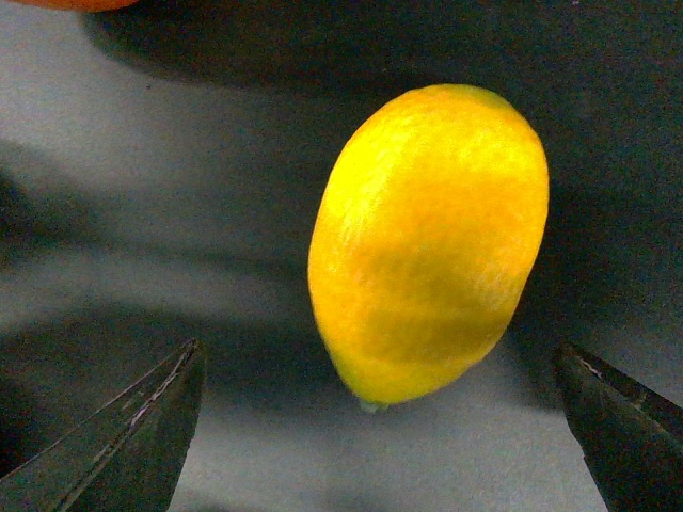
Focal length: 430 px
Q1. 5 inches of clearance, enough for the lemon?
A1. yes

